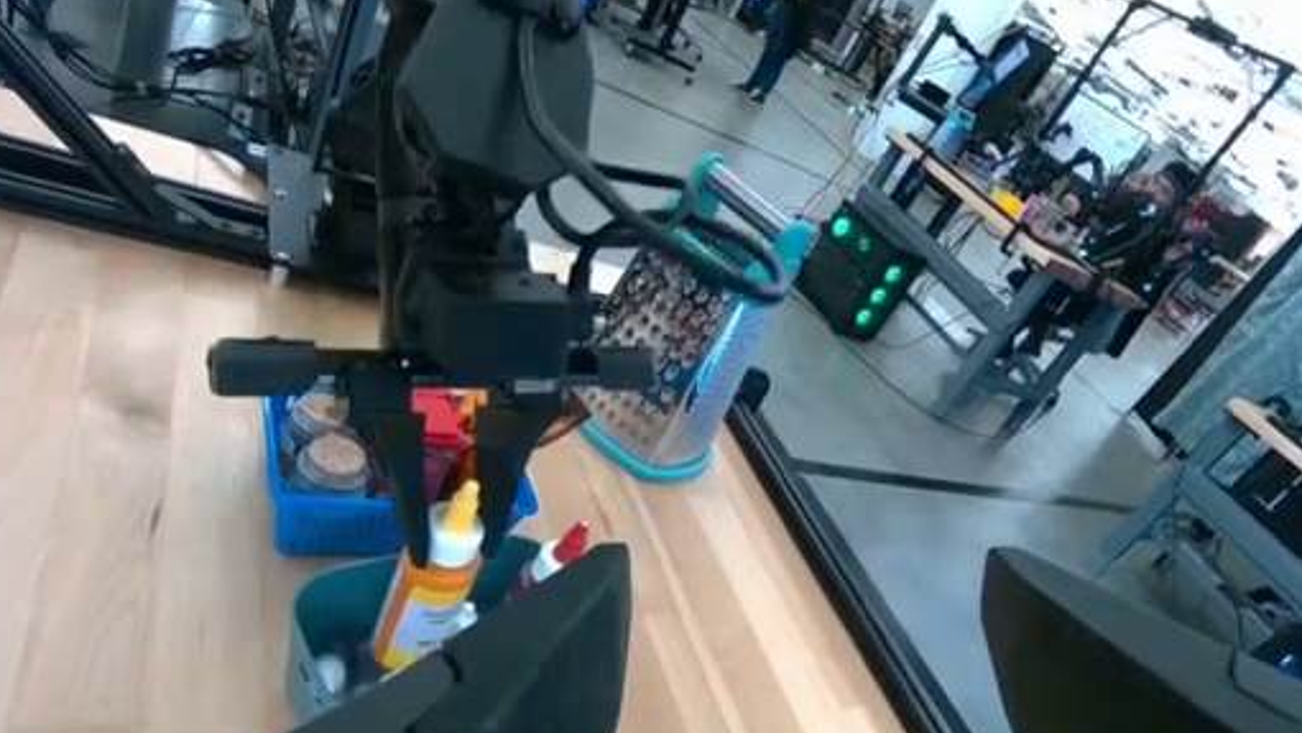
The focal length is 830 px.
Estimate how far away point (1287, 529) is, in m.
2.748
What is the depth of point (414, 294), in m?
0.334
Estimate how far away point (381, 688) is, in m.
0.068
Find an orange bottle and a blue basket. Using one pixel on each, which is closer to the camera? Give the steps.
Orange bottle: pixel (417, 624), depth ≈ 39.2 cm
Blue basket: pixel (325, 524), depth ≈ 46.2 cm
Depths: 39.2 < 46.2
Closer to the camera: orange bottle
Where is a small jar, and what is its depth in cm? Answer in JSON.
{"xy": [330, 463], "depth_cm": 46.2}
